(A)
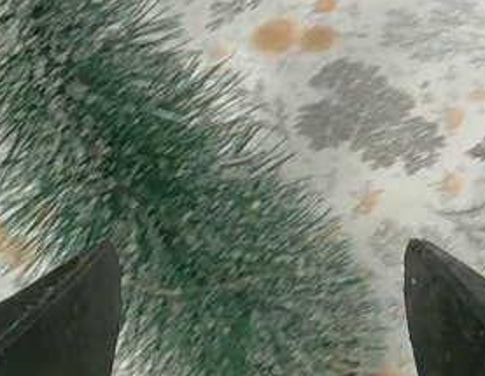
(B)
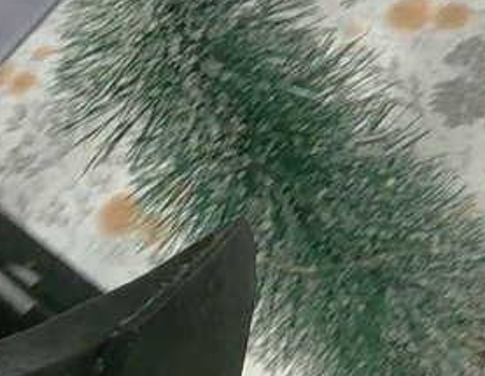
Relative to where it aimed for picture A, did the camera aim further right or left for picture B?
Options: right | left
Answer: left
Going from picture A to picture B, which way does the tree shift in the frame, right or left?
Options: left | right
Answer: right
